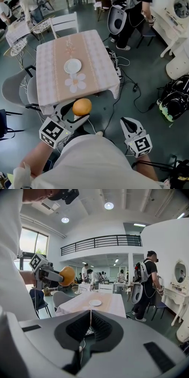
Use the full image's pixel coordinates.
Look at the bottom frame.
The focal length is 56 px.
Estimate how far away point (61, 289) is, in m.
3.486
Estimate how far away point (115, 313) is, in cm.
46.8
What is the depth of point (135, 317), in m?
1.194
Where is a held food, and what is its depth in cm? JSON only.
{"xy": [67, 275], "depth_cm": 20.8}
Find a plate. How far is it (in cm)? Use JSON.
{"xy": [95, 302], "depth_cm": 67.7}
